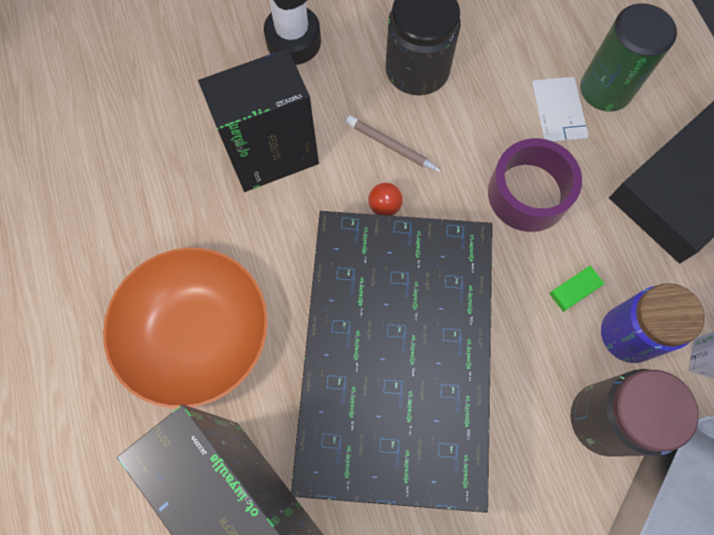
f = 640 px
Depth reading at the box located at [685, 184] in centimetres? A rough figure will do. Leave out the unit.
71

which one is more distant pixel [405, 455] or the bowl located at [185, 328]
bowl located at [185, 328]

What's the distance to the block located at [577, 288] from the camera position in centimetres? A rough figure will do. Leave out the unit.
71

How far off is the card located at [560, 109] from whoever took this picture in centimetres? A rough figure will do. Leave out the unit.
79

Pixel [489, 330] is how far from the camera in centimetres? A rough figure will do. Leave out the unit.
65

